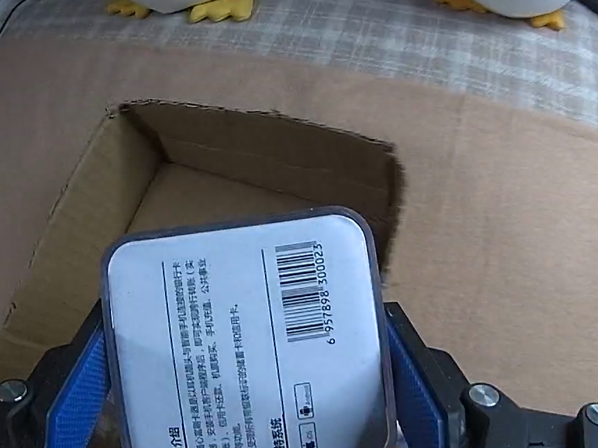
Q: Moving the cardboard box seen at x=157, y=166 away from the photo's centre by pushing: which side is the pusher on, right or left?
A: right
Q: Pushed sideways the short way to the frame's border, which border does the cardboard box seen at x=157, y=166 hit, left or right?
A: left
